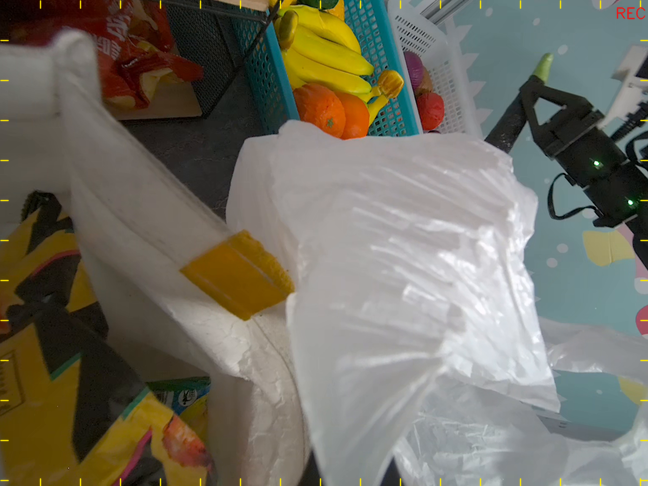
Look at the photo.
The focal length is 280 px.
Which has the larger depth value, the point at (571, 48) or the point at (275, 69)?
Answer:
point at (571, 48)
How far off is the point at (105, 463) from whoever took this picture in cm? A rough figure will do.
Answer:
10
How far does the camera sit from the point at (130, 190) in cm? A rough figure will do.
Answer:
10
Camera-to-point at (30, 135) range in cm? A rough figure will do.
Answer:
11
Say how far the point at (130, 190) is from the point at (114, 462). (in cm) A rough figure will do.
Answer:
8
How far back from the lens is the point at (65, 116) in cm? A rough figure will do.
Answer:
9
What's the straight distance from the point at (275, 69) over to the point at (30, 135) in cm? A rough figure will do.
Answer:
23
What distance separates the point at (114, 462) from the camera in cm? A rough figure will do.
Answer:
10
